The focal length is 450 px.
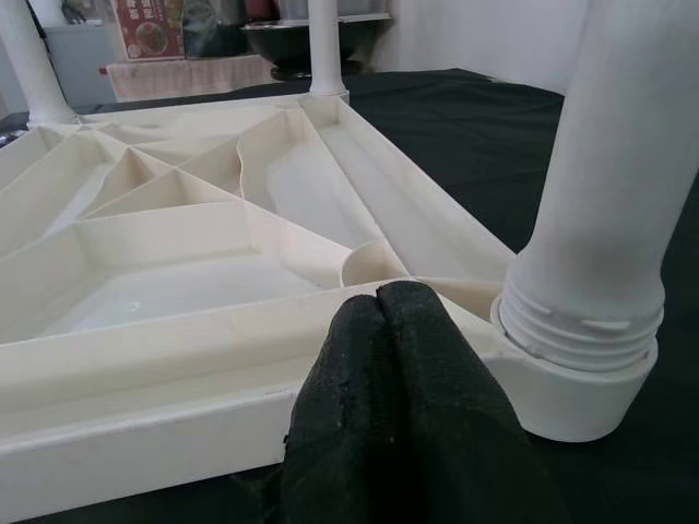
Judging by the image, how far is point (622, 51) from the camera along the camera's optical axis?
11.2 cm

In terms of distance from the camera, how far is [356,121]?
46.4cm

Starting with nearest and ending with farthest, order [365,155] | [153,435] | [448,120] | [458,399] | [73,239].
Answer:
1. [458,399]
2. [153,435]
3. [73,239]
4. [365,155]
5. [448,120]

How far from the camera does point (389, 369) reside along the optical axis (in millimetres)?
69

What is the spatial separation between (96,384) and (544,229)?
6.42 inches

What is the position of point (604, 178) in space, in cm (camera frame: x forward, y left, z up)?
(12.4, -6.9, 2.2)

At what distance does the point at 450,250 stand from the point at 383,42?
1100mm

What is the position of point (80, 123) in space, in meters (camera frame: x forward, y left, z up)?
(0.491, 0.306, 0.147)

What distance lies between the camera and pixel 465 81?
80.6cm

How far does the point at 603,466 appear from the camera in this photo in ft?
0.536

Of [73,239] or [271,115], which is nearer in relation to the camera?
[73,239]

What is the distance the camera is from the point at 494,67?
805 millimetres

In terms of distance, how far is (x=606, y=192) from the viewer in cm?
12.4

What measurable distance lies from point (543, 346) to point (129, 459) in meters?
0.137

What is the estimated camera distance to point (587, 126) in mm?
123

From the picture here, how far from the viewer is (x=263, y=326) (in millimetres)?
159

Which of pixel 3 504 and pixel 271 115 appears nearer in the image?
pixel 3 504

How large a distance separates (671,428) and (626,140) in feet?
0.416

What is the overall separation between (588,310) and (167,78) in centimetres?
149.5

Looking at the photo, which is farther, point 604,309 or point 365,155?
point 365,155

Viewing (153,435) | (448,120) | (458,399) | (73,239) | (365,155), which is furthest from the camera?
(448,120)

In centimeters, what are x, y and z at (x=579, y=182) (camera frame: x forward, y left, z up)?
(12.8, -6.4, 2.1)

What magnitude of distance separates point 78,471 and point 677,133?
194 mm
